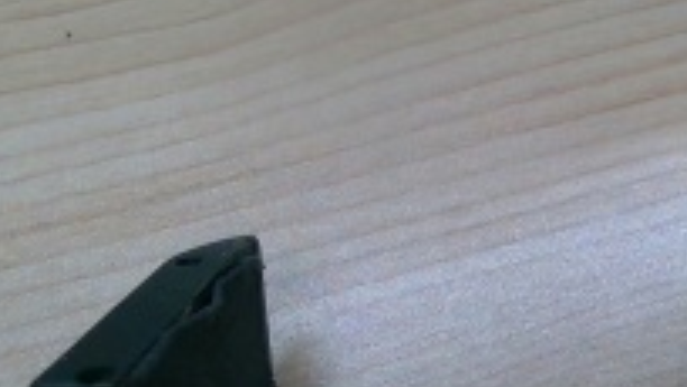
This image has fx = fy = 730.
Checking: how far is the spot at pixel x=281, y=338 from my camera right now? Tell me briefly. The depth is 10.9 centimeters.
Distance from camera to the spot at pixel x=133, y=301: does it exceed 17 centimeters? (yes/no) No
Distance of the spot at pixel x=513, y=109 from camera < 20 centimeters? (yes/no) Yes
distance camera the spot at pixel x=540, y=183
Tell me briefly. Maybe 11.6 centimeters.
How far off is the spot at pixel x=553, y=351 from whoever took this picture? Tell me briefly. Around 10.1 centimeters.
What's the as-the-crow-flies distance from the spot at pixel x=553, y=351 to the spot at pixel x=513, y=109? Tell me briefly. Straight line: 4.4 centimeters.
